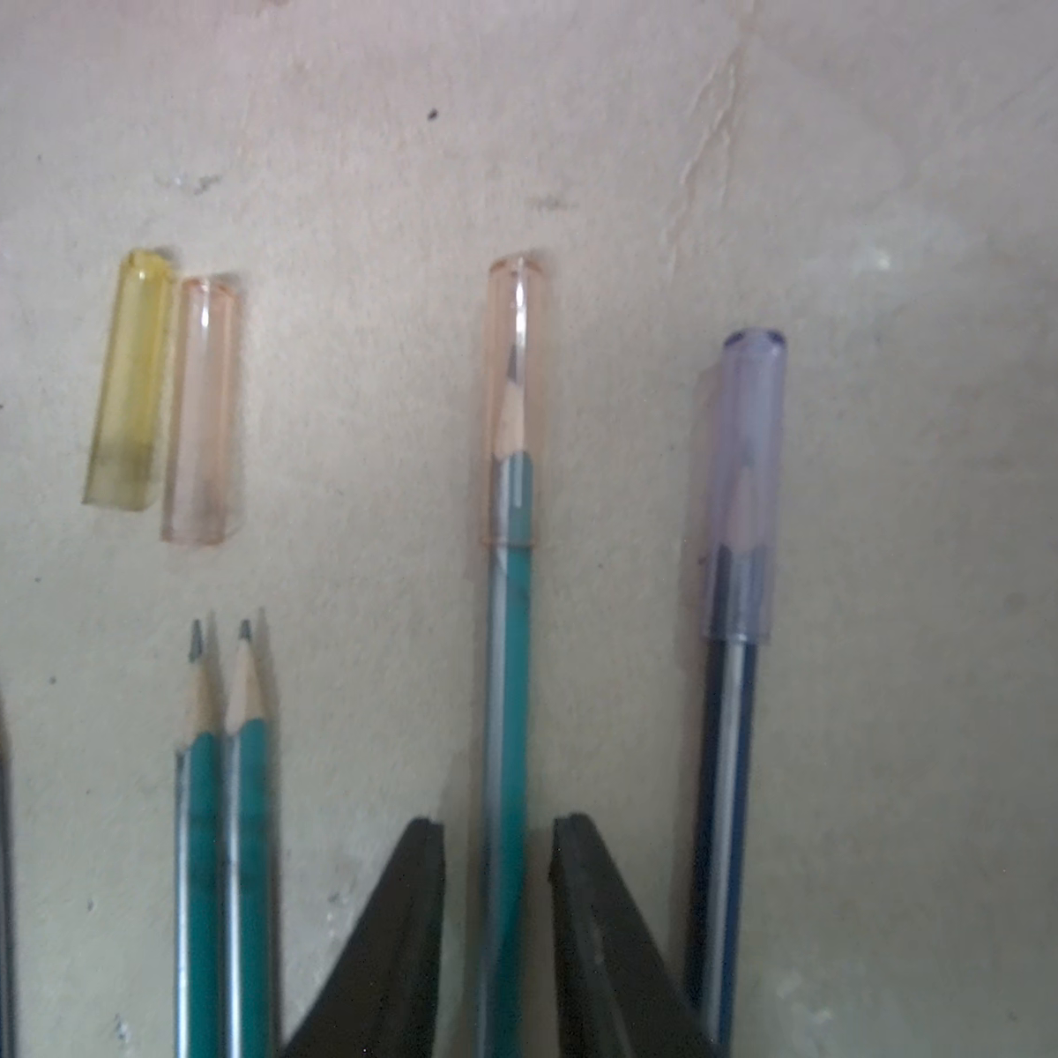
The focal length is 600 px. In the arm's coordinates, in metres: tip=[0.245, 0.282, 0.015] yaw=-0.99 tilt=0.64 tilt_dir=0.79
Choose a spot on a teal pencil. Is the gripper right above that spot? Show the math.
Teal pencil: pixel (505, 688)
Where the gripper would land: (504, 857)
Offset right in the image ≈ 0.000 m
Offset up in the image ≈ 0.026 m
Image right, in the arm's axes = (cos(yaw), sin(yaw)) = (cos(-0.99), sin(-0.99)) = (0.549, -0.836)
Image up, in the arm's axes = (-sin(yaw), cos(yaw)) = (0.836, 0.549)
Move = offset right · image right + offset up · image up = 0.000 · (0.549, -0.836) + 0.026 · (0.836, 0.549) = (0.022, 0.014) m
Target = tip + move = (0.245, 0.282) + (0.022, 0.014) = (0.267, 0.296) m
Length of the move = √(0.022² + 0.014²) = 0.026 m
Lined up (within 0.02 m)? 0.026 ≥ 0.02, so no
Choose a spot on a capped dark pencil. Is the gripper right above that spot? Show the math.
Capped dark pencil: pixel (725, 779)
Where the gripper would land: (504, 857)
Offset right in the image ≈ 0.036 m
Offset up in the image ≈ 0.012 m
Image right, in the arm's axes = (cos(yaw), sin(yaw)) = (cos(-0.99), sin(-0.99)) = (0.549, -0.836)
Image up, in the arm's axes = (-sin(yaw), cos(yaw)) = (0.836, 0.549)
Move = offset right · image right + offset up · image up = 0.036 · (0.549, -0.836) + 0.012 · (0.836, 0.549) = (0.030, -0.024) m
Target = tip + move = (0.245, 0.282) + (0.030, -0.024) = (0.275, 0.258) m
Length of the move = √(0.030² + (-0.024)²) = 0.038 m
Lined up (within 0.02 m)? 0.038 ≥ 0.02, so no
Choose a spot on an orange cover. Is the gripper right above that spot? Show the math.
Orange cover: pixel (514, 394)
Where the gripper would land: (504, 857)
Offset right in the image ≈ 0.001 m
Offset up in the image ≈ 0.075 m
Image right, in the arm's axes = (cos(yaw), sin(yaw)) = (cos(-0.99), sin(-0.99)) = (0.549, -0.836)
Image up, in the arm's axes = (-sin(yaw), cos(yaw)) = (0.836, 0.549)
Move = offset right · image right + offset up · image up = 0.001 · (0.549, -0.836) + 0.075 · (0.836, 0.549) = (0.063, 0.040) m
Target = tip + move = (0.245, 0.282) + (0.063, 0.040) = (0.308, 0.322) m
Length of the move = √(0.063² + 0.040²) = 0.075 m
Lined up (within 0.02 m)? 0.075 ≥ 0.02, so no
